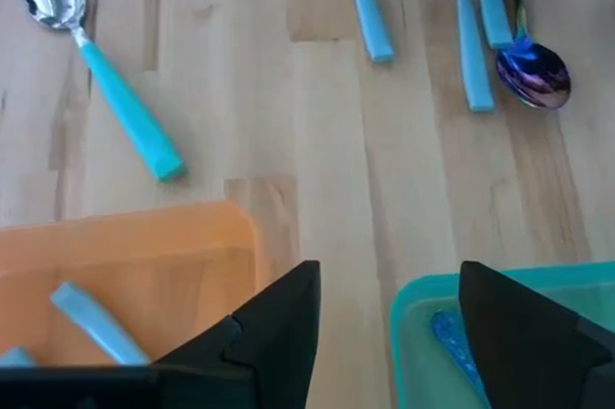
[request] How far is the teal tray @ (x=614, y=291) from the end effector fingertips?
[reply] 194 mm
